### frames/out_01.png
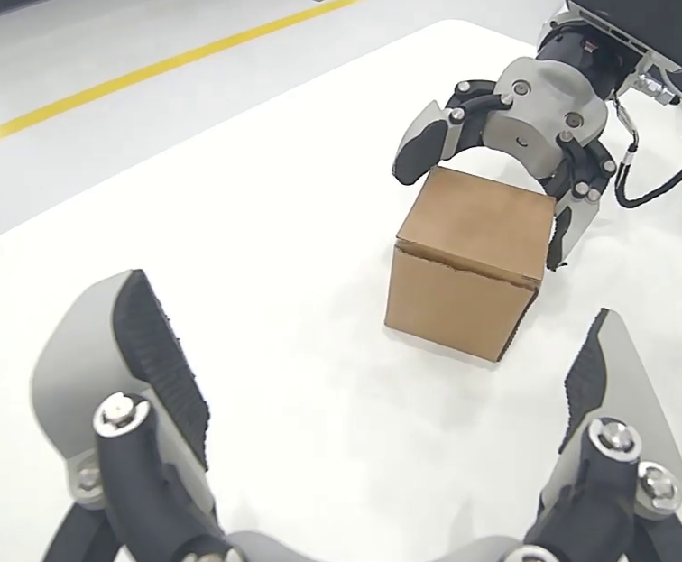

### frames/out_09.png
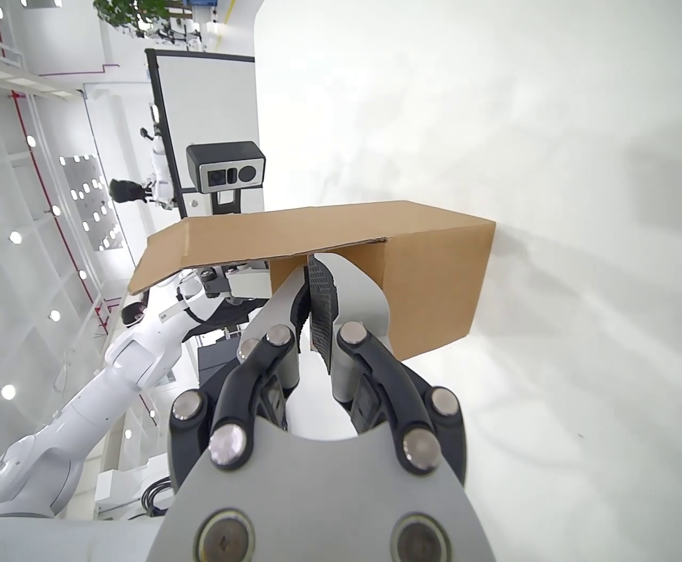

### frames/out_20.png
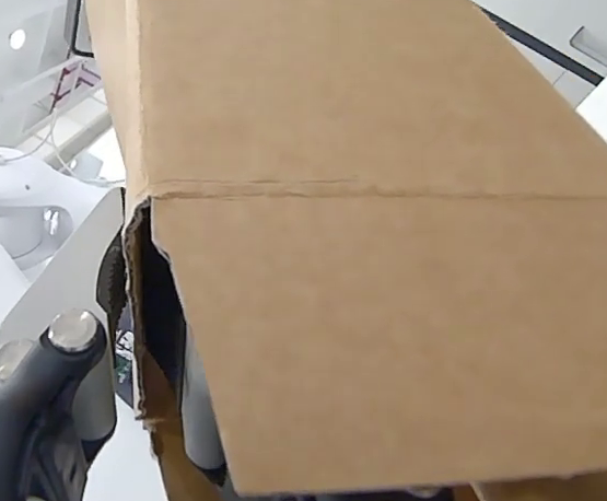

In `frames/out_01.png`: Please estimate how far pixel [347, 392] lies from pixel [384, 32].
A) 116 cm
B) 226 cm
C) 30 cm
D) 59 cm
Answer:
B
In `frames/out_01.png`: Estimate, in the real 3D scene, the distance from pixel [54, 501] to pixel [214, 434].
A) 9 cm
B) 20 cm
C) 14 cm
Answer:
A
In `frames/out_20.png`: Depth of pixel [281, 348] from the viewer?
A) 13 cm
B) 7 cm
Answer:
B
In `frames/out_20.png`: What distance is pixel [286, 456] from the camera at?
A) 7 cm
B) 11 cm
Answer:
A
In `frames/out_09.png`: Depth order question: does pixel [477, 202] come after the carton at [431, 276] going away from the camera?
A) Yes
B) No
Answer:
A
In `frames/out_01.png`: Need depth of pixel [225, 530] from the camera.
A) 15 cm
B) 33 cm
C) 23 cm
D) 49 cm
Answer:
C
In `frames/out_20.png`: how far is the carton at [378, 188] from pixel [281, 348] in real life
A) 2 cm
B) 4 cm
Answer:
B
